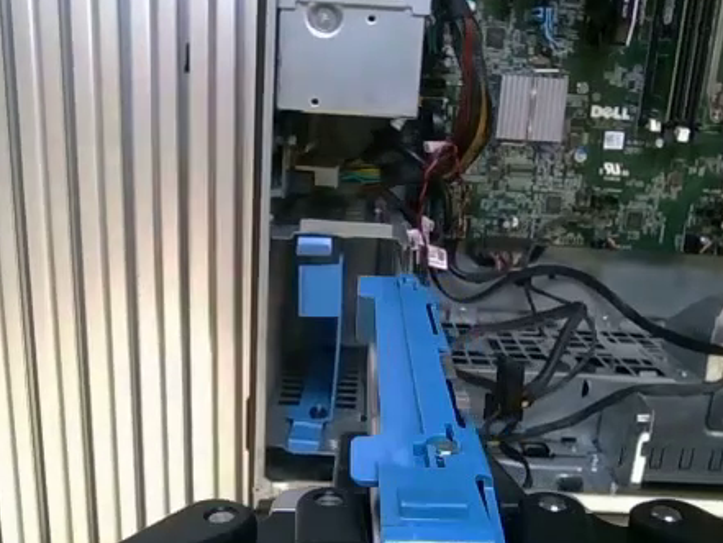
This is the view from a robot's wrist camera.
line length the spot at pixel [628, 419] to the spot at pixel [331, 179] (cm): 21.1
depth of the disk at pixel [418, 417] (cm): 13.5
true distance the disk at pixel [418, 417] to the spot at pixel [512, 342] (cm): 33.3
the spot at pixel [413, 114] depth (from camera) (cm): 29.7
